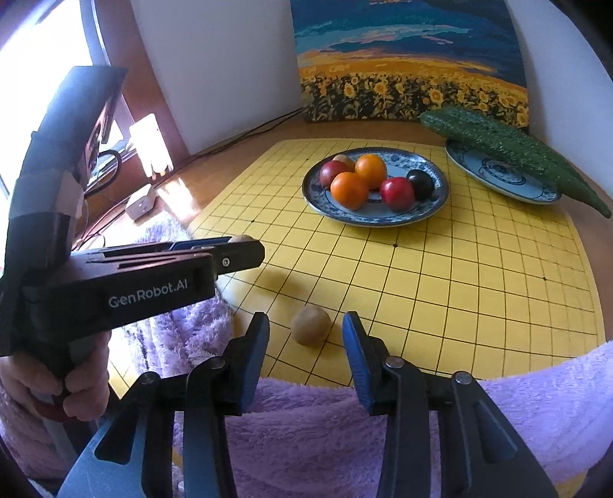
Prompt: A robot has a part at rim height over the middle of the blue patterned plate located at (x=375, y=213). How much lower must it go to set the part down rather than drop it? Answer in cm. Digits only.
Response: 1.1

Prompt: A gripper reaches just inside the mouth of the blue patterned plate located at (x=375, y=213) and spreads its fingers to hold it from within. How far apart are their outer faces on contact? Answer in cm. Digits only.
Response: 13.6

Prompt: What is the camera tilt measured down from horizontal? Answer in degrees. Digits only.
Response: 45

